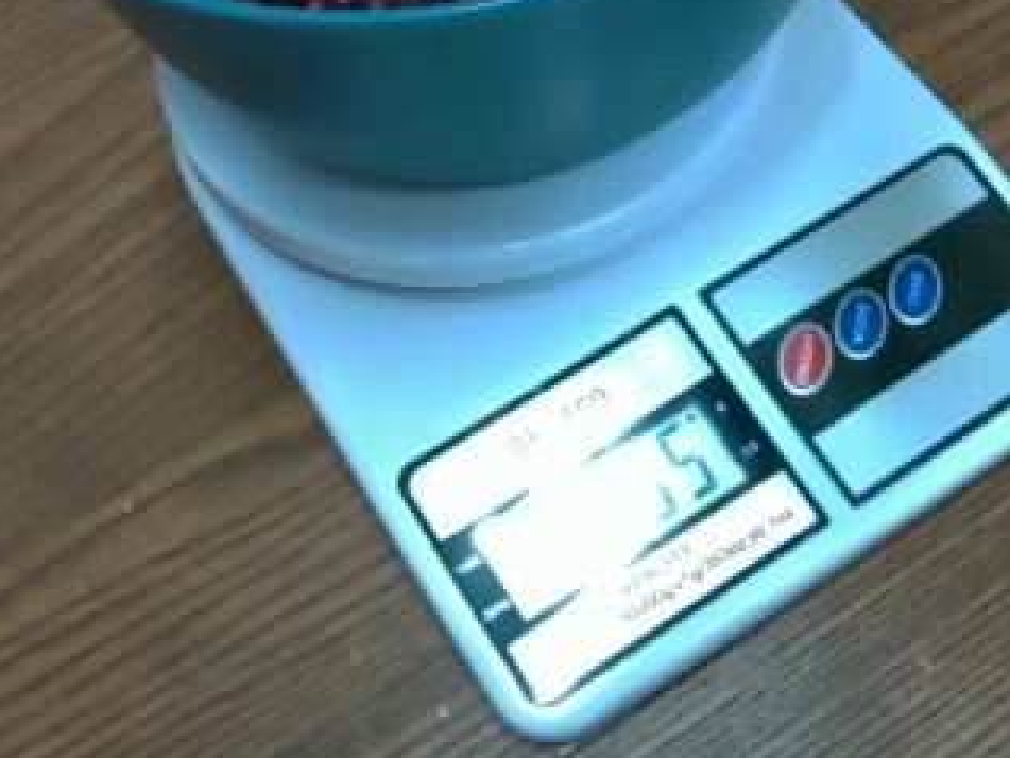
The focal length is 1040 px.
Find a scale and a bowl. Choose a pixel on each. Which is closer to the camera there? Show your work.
Scale: pixel (673, 358), depth ≈ 21.3 cm
Bowl: pixel (482, 90), depth ≈ 15.4 cm
Comparison: 15.4 < 21.3
Closer: bowl
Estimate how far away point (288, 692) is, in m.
0.212
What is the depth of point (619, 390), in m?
0.211
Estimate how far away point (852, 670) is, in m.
0.208
